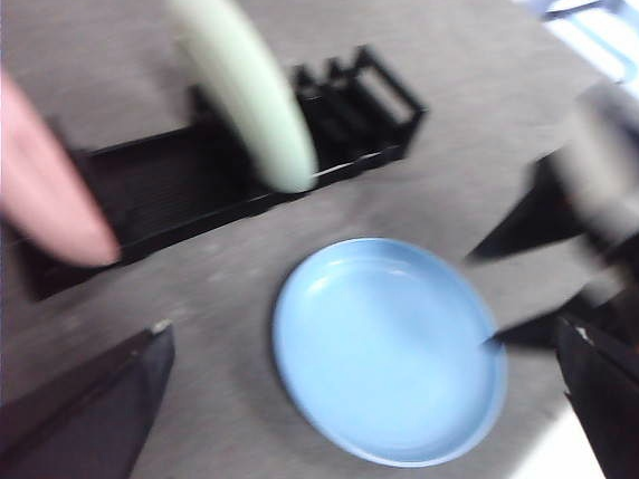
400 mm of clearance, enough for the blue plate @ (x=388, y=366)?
Yes
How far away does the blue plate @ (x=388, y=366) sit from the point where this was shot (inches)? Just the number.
17.1
